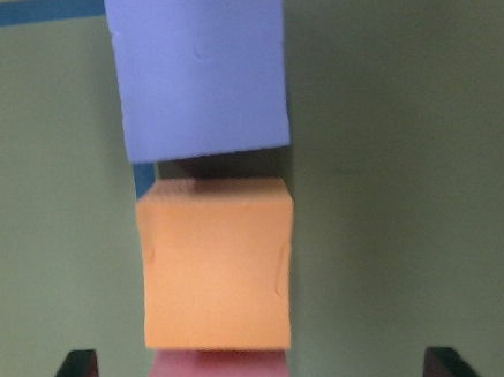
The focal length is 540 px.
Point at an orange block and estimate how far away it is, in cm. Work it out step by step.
Position in the image: (216, 236)
Opposite edges: (143, 264), (288, 264)
Size in pixels = 288 - 143 = 145 px
True size ≈ 5.6 cm
Depth = focal length × true size / size in pixels = 540 × 5.6 / 145 = 20.9 cm
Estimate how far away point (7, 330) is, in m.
0.281
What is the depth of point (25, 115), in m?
0.252
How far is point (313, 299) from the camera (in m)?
0.270
